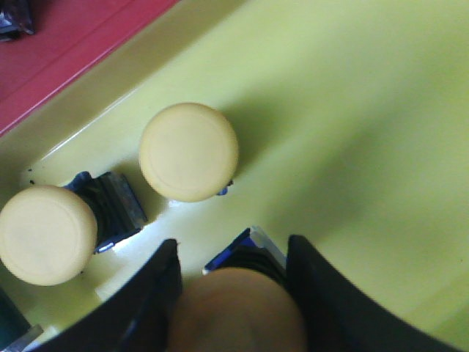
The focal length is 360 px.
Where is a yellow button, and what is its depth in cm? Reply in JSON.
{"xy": [47, 225], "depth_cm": 13.8}
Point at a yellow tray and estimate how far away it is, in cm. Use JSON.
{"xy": [342, 97], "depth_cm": 20.9}
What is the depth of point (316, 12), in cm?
20.9
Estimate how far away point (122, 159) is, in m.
0.213
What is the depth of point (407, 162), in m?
0.208
